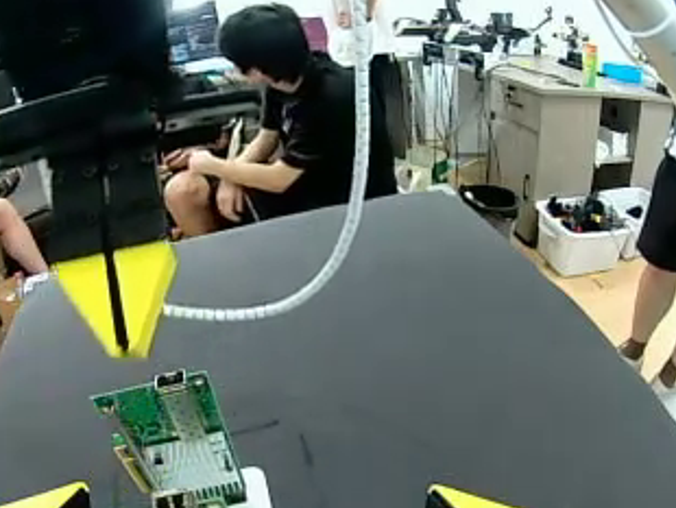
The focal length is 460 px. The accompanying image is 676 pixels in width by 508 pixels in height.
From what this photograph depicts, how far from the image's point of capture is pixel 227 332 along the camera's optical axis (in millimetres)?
474

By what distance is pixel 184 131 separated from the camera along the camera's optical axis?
0.19 metres

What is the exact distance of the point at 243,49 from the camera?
3.427 ft

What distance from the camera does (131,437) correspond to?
0.730 ft

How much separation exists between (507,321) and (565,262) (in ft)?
4.95

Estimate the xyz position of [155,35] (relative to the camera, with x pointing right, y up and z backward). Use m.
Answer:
(-0.066, 0.089, -0.156)

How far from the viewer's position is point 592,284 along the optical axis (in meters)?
1.75

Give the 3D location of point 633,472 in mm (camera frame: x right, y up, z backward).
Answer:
(260, -165, -297)

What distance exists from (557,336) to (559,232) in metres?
1.48

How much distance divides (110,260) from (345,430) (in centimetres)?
26.8

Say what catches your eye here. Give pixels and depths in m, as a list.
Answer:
- little metal network port (169, 382): 0.213 m

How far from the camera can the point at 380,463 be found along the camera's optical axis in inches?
13.00

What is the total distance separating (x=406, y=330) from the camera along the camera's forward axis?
46.2 centimetres

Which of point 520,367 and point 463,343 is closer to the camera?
point 520,367

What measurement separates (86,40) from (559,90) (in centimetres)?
191.9

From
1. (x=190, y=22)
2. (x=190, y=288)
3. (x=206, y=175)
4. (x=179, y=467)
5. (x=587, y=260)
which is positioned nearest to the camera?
(x=179, y=467)

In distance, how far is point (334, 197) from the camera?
1.29 meters

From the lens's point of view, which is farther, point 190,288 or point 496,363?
point 190,288
